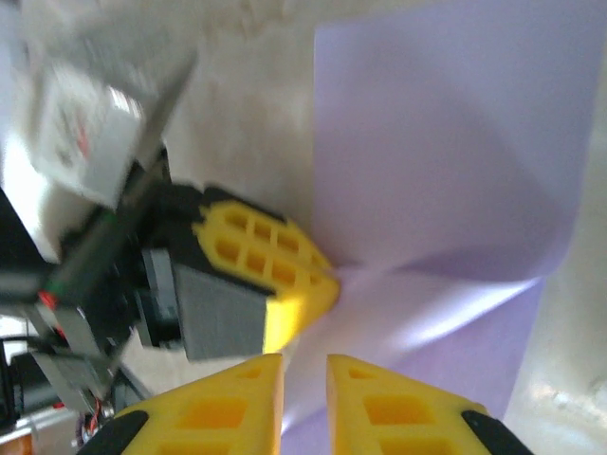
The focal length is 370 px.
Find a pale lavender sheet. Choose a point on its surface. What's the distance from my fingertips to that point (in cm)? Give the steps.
Where the fingertips would meet: pixel (306, 372), depth ≈ 9.3 cm
Pale lavender sheet: pixel (453, 104), depth ≈ 12.7 cm
Forward = object depth − fingertip depth = 12.7 − 9.3 = 3.4 cm
Right of the fingertips ≈ 5.1 cm
Down from the fingertips ≈ -7.9 cm
Distance = √(forward² + right² + down²) = √(3.4² + 5.1² + (-7.9)²) = 10.0 cm
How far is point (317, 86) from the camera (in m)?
0.167
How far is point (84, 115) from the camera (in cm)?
9.0
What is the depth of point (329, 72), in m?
0.162
